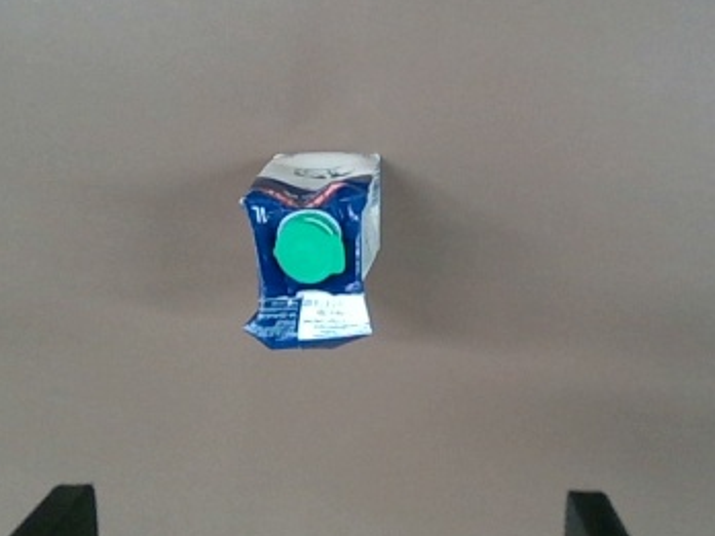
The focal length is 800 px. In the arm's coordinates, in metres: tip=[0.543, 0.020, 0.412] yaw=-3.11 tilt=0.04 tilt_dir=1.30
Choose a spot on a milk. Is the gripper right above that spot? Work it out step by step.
Milk: at (311, 249)
Where the gripper would land: (368, 283)
Error right in the image ≈ -0.025 m
Error up in the image ≈ 0.017 m
Image right, in the arm's axes = (cos(yaw), sin(yaw)) = (cos(-3.11), sin(-3.11)) = (-1.000, -0.032)
Image up, in the arm's axes = (-sin(yaw), cos(yaw)) = (0.032, -1.000)
Move = error right * image right + error up * image up = -0.025 * (-1.000, -0.032) + 0.017 * (0.032, -1.000) = (0.026, -0.016) m
Goal = tip + move = (0.543, 0.020) + (0.026, -0.016) = (0.569, 0.004) m
Distance to move = sqrt(0.026^2 + (-0.016)^2) = 0.031 m
Lined up (within 0.02 m)? 0.031 >= 0.02, so no
